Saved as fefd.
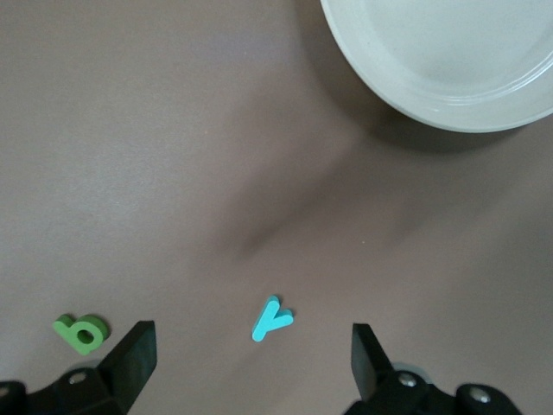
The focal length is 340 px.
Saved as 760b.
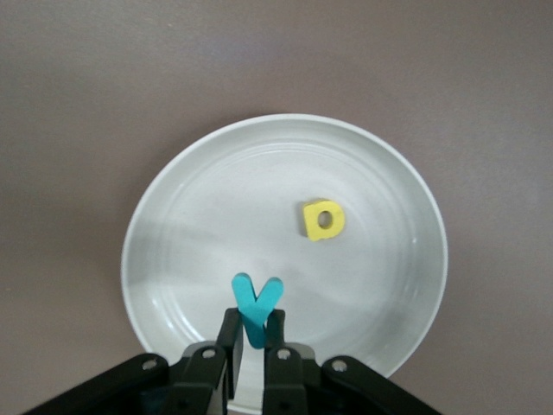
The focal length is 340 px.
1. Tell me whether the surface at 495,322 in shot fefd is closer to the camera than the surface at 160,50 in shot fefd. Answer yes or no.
no
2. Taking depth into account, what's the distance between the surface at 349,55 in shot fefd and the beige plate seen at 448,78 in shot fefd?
That's roughly 0.07 m.
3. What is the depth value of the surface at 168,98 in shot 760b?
0.20 m, roughly.
